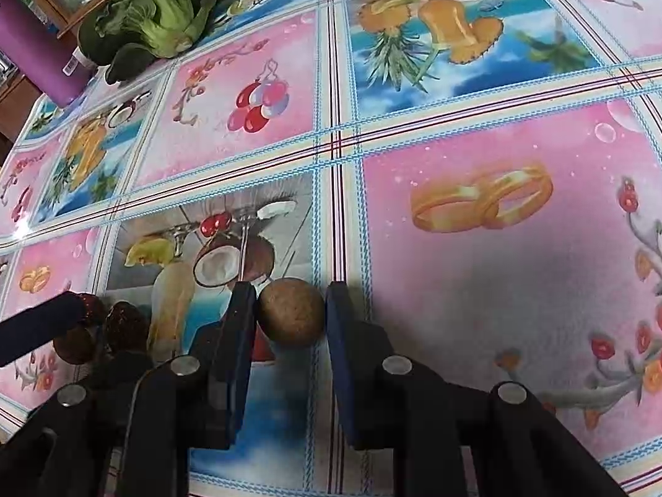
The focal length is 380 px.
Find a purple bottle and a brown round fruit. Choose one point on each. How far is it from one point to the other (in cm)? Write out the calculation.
Purple bottle: at (48, 64), depth ~ 37.9 cm
Brown round fruit: at (293, 310), depth ~ 11.2 cm
Offset across the image ~ 35.4 cm
Depth offset = 37.9 - 11.2 = 26.7 cm
Straight-line distance = sqrt(offset across the image**2 + depth offset**2) = sqrt(35.4**2 + 26.7**2) = 44.3 cm
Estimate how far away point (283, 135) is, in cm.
18.8
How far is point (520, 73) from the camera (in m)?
0.143
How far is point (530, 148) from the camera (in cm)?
12.4
